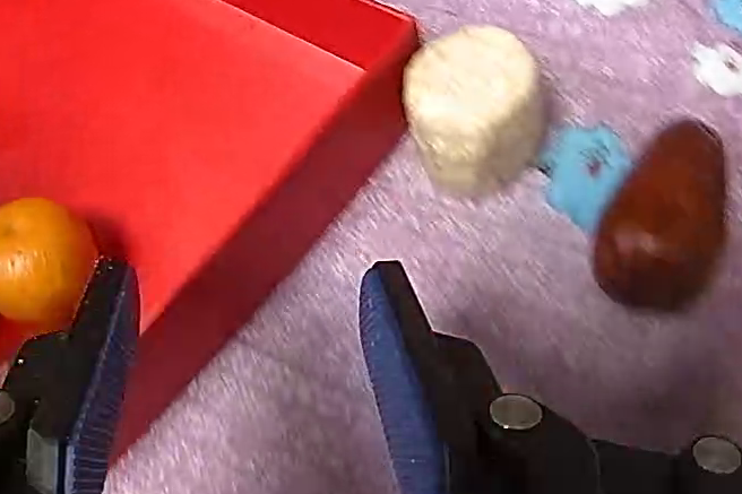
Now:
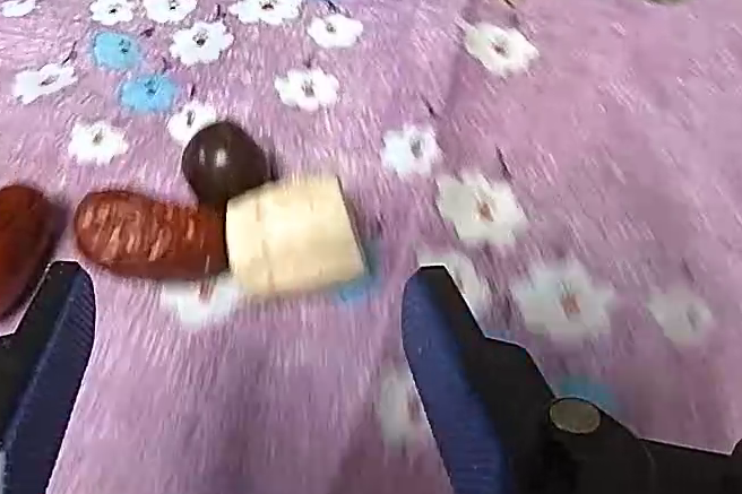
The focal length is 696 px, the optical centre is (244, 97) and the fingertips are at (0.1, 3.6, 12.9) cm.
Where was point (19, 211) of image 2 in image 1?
[710, 157]
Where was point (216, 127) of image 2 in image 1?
out of view
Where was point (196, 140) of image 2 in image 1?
out of view
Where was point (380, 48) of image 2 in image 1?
out of view
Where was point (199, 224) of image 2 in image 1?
out of view
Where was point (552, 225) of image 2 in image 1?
out of view
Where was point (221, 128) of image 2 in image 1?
out of view
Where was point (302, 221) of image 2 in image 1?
out of view
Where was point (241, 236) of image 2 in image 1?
out of view
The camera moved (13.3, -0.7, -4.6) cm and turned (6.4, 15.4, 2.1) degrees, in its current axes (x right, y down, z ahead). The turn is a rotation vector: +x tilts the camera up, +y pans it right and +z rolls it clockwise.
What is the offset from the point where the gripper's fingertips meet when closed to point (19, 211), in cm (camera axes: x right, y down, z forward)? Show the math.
Match in image 1: (710, 157)
Lens distortion: too large to triangulate
Estimated depth ≈ 19.3 cm
Right of the camera ≈ -6.5 cm
Down from the camera ≈ 3.3 cm
Offset = (right, down, depth) - fingertips = (-6.5, 3.3, 19.3) - (0.1, 3.6, 12.9) = (-6.6, -0.3, 6.4) cm
Between the fingers? no
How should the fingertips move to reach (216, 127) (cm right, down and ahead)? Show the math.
Match in image 1: out of view, so can't triangulate
Estimated depth ≈ 19.8 cm
Right of the camera = (x - centre x) * depth / focal length = (216 - 244) * 19.8 / 696 = -0.8 cm
Down from the camera = (y - centre y) * depth / focal length = (127 - 97) * 19.8 / 696 = 0.9 cm
Offset = (right, down, depth) - fingertips = (-0.8, 0.9, 19.8) - (0.1, 3.6, 12.9) = (-0.9, -2.7, 6.9) cm
Between the fingers? no
